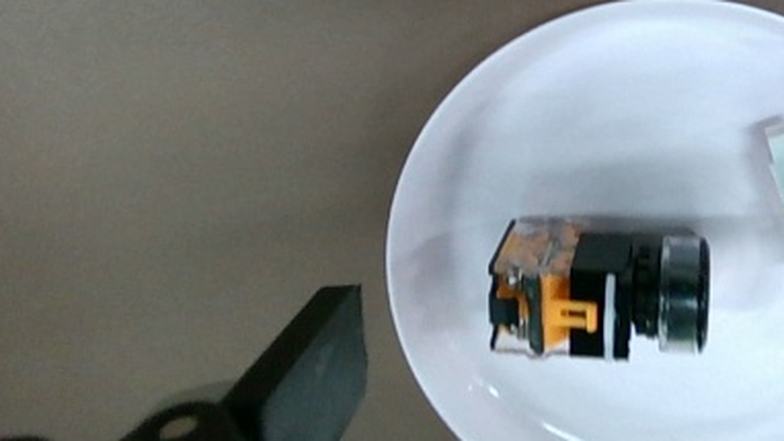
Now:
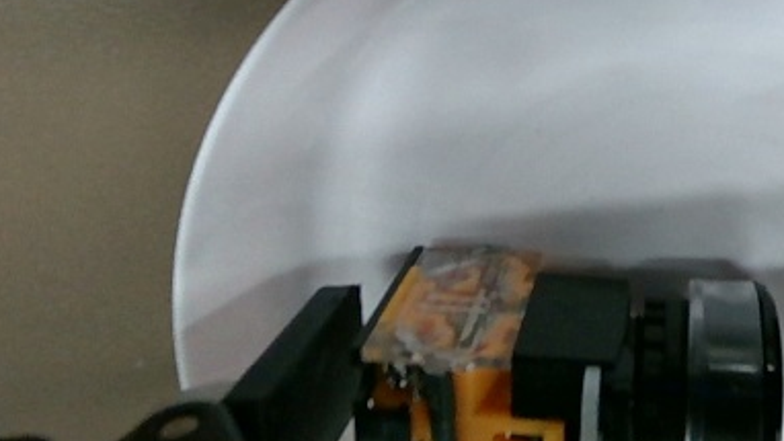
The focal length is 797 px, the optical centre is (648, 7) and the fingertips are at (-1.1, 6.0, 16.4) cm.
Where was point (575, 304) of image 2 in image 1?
[601, 247]
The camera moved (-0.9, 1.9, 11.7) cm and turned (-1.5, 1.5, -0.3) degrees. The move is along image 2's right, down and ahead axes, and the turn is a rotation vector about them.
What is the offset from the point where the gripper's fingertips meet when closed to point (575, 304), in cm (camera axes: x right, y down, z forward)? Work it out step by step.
In image 1: (601, 247)
Lens distortion: small
Corrected for the turn = (601, 247) rotated by (1.5, -1.5, 0.3) degrees = (579, 225)
Shift in y = 225 - 304 = -79 px
Pixels from centre = 225 - 7 = 218 px
Depth = (focal length · move down - pixels from centre · move ahead) / shift = (797 · 1.9 - 218 · 11.7) / (-79) = (1514.3 - 2550.6) / (-79) = -1036.3 / (-79) = 13.1 cm
Right of the camera = (x - centre x) · depth / focal length = (575 - 648) · 13.1 / 797 = -1.2 cm
Down from the camera = (y - centre y) · depth / focal length = (304 - 7) · 13.1 / 797 = 4.9 cm
Offset = (right, down, depth) - fingertips = (-1.2, 4.9, 13.1) - (-1.1, 6.0, 16.4) = (-0.1, -1.1, -3.3) cm
Between the fingers? maybe
